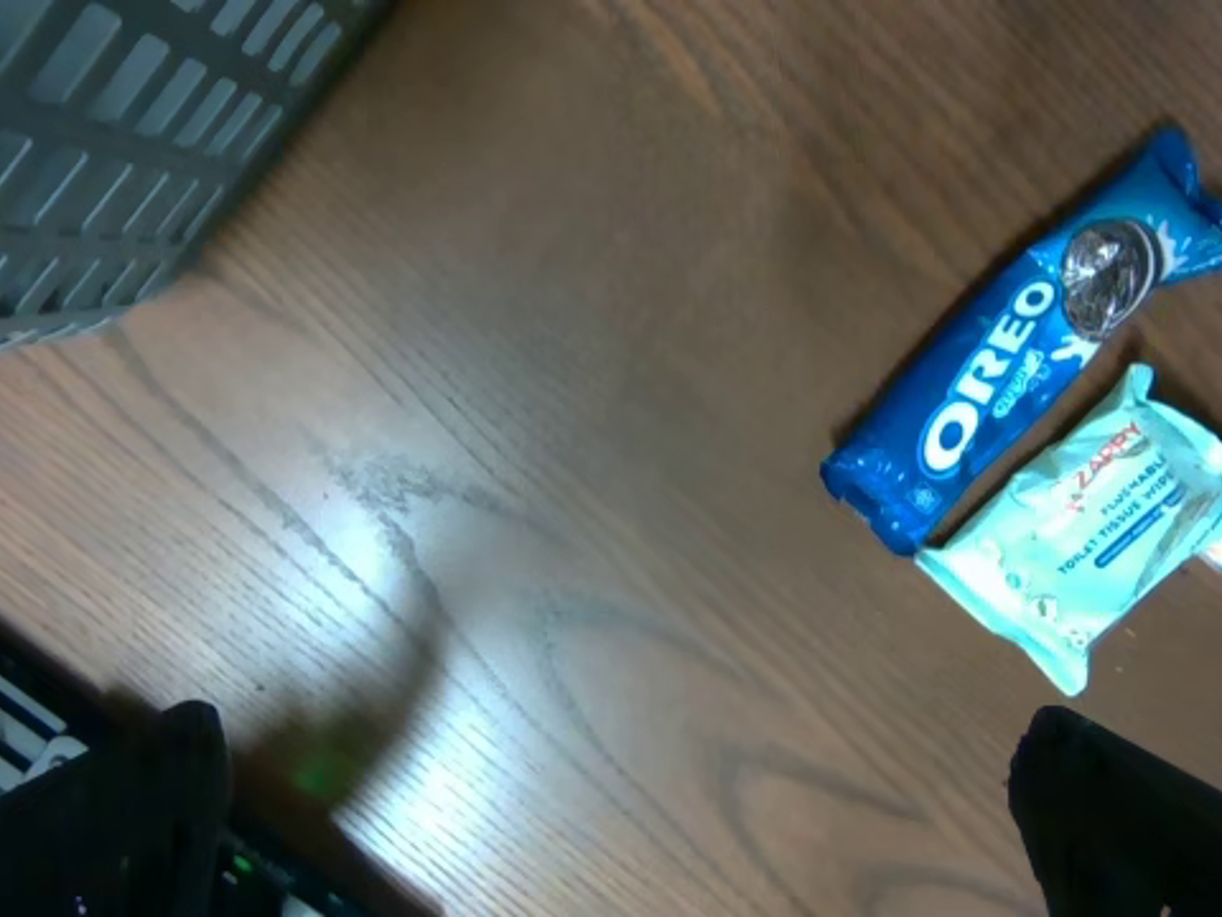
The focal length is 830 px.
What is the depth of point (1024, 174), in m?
0.345
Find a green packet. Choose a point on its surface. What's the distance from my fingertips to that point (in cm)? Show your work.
Where the fingertips would meet: pixel (606, 752), depth ≈ 9.5 cm
Green packet: pixel (1136, 492), depth ≈ 32.2 cm
Forward = object depth − fingertip depth = 32.2 − 9.5 = 22.7 cm
Right of the fingertips ≈ 20.6 cm
Down from the fingertips ≈ -2.1 cm
Straight-line distance = √(forward² + right² + down²) = √(22.7² + 20.6² + (-2.1)²) = 30.7 cm
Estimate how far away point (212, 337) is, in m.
0.360
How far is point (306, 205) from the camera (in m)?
0.351
